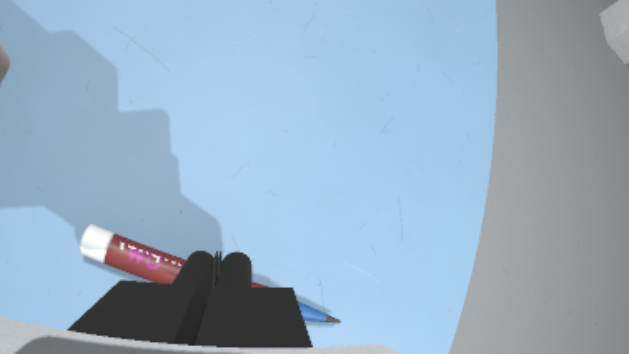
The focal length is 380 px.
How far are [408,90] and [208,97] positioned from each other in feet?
0.424

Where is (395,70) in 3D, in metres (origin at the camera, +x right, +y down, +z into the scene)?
(0.055, -0.069, 0.240)

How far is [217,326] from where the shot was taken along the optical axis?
7.4cm

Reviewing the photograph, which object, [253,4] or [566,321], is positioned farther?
[566,321]

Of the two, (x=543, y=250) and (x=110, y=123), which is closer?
(x=110, y=123)

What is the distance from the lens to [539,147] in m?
1.270

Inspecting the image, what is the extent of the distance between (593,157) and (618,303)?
2.318 feet

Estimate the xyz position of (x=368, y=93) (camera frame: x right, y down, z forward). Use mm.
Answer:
(34, -51, 227)

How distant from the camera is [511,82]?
1.289 metres

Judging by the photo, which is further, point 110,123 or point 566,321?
point 566,321

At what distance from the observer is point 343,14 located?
23.6cm

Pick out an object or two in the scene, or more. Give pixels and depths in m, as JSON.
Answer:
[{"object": "marker", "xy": [152, 263], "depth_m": 0.149}]

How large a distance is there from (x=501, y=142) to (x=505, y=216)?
252 mm

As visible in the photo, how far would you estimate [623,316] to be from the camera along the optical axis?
1357 millimetres

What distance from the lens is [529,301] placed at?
109.6 centimetres

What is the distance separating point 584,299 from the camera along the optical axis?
123.0 centimetres

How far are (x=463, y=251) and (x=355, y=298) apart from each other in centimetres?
8.3

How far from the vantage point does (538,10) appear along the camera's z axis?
5.100 ft
